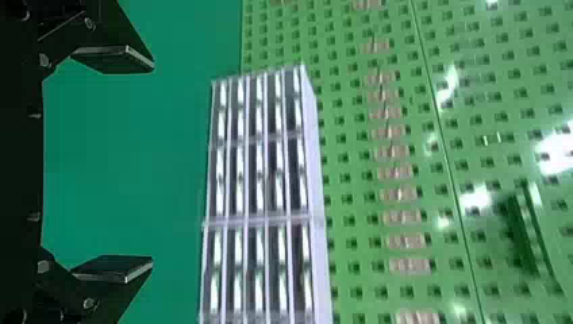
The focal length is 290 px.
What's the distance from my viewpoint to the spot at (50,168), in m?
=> approx. 0.335 m
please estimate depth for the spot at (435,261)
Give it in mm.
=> approx. 581 mm
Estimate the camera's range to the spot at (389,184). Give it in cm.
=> approx. 65.0 cm
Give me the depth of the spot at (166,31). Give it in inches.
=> approx. 21.9 in
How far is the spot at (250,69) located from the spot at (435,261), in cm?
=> approx. 68.3 cm
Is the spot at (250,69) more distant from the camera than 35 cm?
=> yes
